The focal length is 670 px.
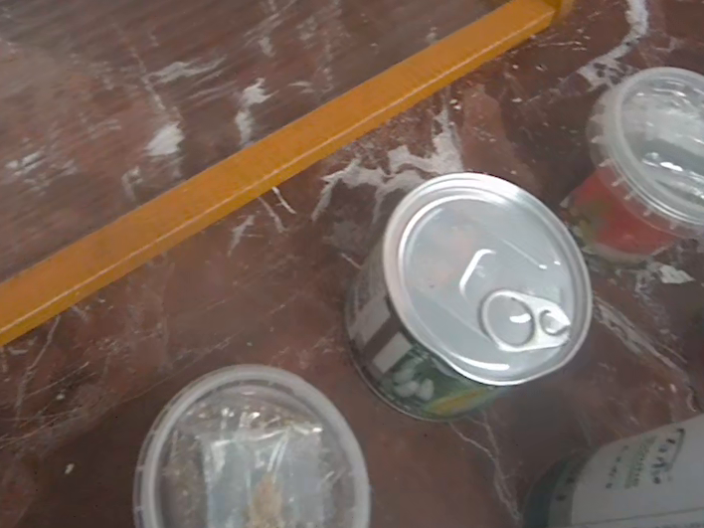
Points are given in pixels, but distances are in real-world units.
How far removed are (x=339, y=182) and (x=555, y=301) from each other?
0.366 ft

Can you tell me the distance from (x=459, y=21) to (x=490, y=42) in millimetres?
39

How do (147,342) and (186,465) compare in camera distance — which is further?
(147,342)

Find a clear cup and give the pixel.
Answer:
(253, 499)

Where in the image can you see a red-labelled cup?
(675, 161)

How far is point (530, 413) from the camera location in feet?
1.006

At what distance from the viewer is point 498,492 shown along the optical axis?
11.43 inches

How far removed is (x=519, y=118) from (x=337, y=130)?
0.111m

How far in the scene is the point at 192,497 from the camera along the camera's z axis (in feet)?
0.651

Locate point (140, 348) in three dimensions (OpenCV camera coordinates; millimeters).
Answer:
(-88, 32, 268)

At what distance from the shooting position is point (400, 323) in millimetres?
239

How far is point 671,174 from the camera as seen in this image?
0.294m

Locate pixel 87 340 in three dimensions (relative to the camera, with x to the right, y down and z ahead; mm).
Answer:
(-109, 29, 263)

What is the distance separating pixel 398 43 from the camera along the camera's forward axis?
1.183 ft

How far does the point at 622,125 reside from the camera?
0.959 ft

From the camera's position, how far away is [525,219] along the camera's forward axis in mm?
268

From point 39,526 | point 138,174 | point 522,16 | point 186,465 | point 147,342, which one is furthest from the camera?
point 522,16

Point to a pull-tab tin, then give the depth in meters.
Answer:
(476, 285), 0.254 meters

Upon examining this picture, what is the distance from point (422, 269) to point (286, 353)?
0.072m

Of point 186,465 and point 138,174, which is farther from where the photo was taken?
point 138,174
